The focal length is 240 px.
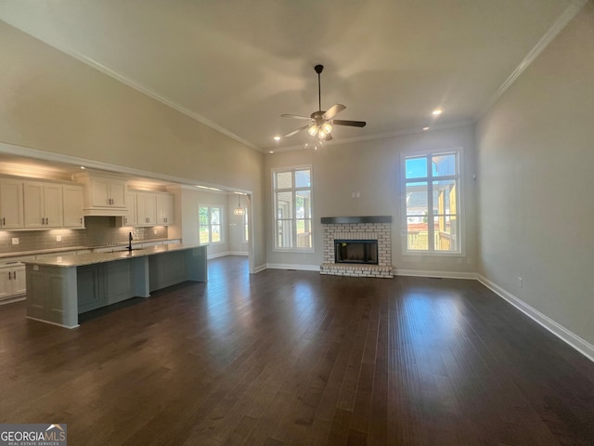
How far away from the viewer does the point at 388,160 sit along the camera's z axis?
6004mm

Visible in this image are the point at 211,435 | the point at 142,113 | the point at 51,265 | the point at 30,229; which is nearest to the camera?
the point at 211,435

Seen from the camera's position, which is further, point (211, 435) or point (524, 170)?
point (524, 170)

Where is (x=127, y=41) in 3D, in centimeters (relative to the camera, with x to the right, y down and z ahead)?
(-196, -210, 280)

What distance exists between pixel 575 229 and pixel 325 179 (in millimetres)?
4760

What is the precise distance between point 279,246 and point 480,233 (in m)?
4.85

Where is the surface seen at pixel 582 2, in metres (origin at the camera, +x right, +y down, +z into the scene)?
(2.68, -2.07, 2.28)

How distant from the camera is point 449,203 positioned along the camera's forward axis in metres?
5.64

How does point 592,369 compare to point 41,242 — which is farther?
point 41,242

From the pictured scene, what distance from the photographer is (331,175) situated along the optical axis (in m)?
6.51

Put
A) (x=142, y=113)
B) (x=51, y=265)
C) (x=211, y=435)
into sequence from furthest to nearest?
(x=142, y=113) > (x=51, y=265) > (x=211, y=435)

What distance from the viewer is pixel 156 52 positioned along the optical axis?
2982 millimetres

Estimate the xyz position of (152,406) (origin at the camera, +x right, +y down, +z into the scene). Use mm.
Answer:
(-1072, 1362, 1798)

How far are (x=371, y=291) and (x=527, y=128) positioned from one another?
3.39 m

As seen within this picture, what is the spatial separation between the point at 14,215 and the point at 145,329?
3924 mm

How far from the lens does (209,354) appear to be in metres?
2.51

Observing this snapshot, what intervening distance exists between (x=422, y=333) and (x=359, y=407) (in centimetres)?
154

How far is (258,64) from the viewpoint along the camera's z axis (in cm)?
320

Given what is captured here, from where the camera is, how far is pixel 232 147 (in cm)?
589

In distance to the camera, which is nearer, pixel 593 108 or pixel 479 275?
pixel 593 108

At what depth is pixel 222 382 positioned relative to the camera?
6.77 ft

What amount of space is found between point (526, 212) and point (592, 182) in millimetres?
1162

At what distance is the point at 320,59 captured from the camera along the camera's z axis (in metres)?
3.11
